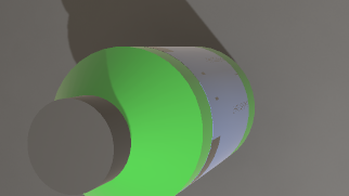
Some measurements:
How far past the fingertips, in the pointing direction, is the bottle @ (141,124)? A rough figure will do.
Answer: About 8cm
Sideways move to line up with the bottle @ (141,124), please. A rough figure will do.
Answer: 2cm left
